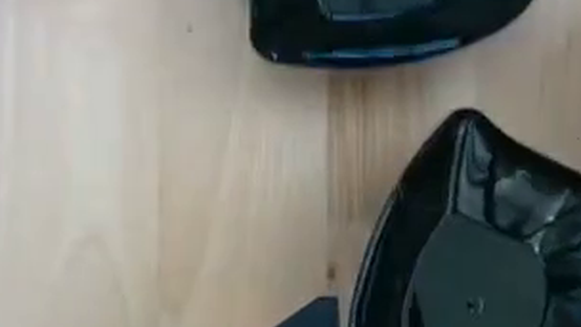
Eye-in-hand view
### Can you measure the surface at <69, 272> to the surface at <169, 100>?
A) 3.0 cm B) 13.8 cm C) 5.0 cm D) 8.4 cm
C

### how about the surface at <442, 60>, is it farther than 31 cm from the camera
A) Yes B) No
B

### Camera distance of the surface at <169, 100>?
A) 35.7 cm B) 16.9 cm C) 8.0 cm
B

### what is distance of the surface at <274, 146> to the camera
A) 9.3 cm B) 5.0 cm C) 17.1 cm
C

